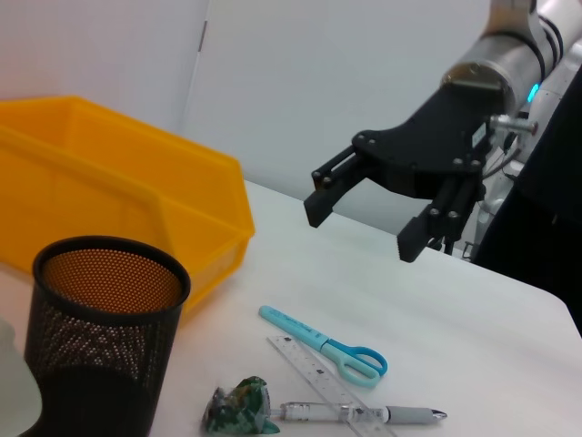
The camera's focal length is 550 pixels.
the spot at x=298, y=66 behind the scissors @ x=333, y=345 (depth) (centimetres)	31
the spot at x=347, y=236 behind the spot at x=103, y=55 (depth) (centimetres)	16
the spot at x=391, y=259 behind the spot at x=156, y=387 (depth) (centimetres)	39
